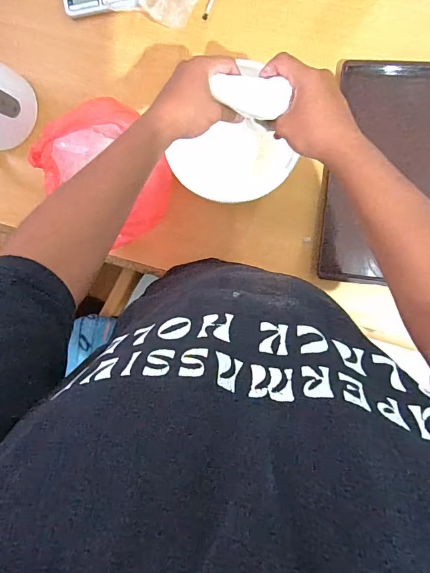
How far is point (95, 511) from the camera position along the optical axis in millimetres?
164

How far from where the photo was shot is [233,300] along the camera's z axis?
331mm

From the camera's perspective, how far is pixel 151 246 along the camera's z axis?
714 mm

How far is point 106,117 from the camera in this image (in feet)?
1.830

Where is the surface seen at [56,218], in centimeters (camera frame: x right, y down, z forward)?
(-14.5, -6.2, 33.7)

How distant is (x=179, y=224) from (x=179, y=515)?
1.945 feet

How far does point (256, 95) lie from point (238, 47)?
1.046 feet

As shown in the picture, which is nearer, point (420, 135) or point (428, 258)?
point (428, 258)

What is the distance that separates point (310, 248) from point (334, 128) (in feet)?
1.023

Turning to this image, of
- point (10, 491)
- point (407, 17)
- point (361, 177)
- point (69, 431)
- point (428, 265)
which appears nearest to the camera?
point (10, 491)

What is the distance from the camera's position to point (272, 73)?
0.423 metres

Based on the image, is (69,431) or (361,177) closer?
(69,431)

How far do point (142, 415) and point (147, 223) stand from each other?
1.429ft

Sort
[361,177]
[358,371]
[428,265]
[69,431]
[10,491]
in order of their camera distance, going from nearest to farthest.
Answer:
[10,491] → [69,431] → [358,371] → [428,265] → [361,177]

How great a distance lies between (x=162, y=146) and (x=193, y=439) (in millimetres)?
307

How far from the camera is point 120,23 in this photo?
0.671 metres

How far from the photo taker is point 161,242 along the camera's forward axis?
2.349ft

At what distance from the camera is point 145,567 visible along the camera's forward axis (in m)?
0.152

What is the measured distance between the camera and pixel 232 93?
43.4 centimetres

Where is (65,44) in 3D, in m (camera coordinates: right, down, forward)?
(-0.290, -0.470, 0.694)

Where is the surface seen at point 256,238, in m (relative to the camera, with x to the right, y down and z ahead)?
(0.075, -0.091, 0.715)

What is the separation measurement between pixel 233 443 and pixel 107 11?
30.78 inches

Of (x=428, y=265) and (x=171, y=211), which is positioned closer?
(x=428, y=265)
